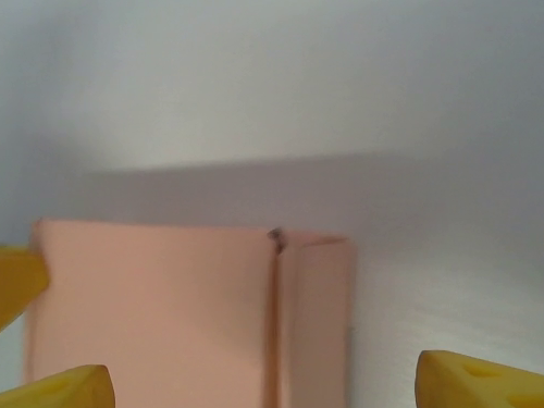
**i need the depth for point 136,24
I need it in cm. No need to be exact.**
23

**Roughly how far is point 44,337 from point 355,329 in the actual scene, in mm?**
135

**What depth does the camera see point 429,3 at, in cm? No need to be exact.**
14

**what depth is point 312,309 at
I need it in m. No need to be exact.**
0.13

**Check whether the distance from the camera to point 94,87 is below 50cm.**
Yes

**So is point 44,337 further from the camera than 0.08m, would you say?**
Yes

